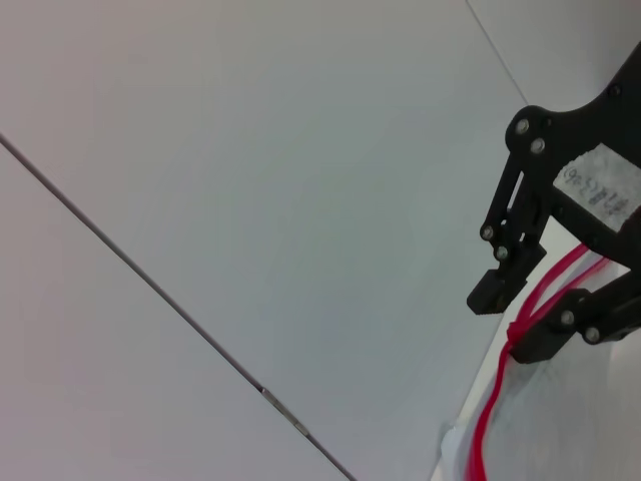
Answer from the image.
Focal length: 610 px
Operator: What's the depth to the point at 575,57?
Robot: approx. 69.7 cm
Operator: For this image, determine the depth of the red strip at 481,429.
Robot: approx. 45.4 cm
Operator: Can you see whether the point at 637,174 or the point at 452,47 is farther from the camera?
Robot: the point at 452,47
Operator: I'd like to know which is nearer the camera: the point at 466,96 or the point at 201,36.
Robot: the point at 201,36
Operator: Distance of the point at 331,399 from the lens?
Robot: approx. 40.6 cm
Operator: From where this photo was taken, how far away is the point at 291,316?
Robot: approx. 39.5 cm
